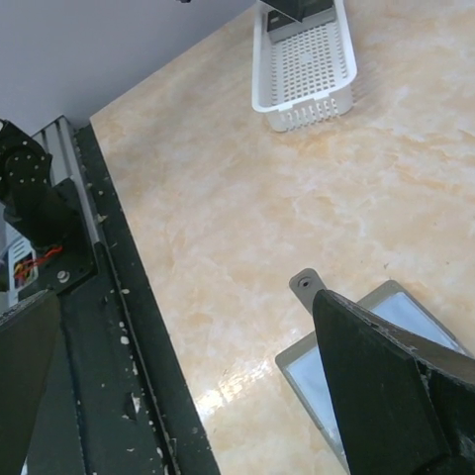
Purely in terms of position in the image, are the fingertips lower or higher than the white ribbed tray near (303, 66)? Lower
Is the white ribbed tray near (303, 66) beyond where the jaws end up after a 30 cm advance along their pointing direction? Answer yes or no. Yes
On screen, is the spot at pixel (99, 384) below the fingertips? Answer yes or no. Yes
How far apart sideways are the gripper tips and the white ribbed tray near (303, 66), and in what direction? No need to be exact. 13 cm right
